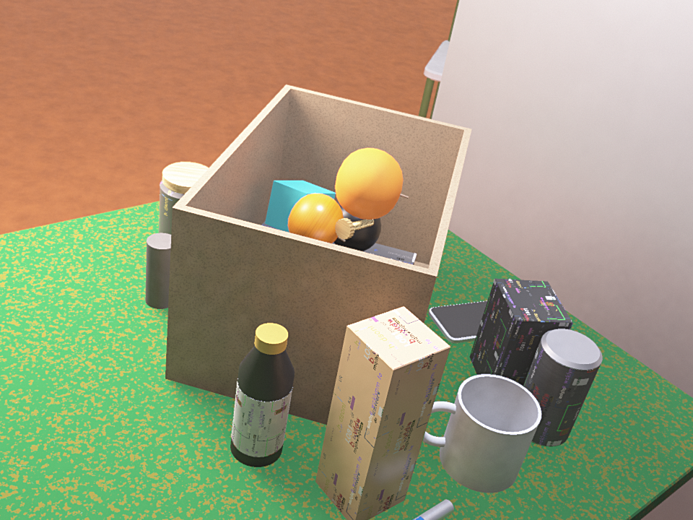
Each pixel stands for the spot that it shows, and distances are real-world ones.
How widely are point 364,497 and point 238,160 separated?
40.3cm

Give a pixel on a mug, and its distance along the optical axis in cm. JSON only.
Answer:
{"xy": [481, 445], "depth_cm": 76.0}

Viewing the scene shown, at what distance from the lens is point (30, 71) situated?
317.4 centimetres

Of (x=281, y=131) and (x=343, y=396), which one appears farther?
(x=281, y=131)

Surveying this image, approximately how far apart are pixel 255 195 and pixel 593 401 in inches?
19.62

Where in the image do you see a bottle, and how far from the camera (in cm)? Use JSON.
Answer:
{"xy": [263, 399], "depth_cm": 72.1}

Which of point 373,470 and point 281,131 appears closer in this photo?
point 373,470

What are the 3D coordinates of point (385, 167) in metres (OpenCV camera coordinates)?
(0.045, -0.105, 0.874)

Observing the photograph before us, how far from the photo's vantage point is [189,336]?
0.816 metres

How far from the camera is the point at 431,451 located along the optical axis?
0.828 metres

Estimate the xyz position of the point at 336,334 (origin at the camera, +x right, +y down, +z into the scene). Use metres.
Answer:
(-0.010, 0.075, 0.771)

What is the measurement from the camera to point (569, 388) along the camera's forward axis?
81.0 cm

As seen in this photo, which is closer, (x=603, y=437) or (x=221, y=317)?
(x=221, y=317)

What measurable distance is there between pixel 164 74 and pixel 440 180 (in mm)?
2585

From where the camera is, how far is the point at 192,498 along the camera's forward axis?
28.65 inches

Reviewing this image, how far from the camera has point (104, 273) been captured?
999 millimetres

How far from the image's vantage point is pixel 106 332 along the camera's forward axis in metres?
0.904

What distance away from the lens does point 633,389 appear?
973 millimetres

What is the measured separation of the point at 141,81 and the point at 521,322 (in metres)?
2.775
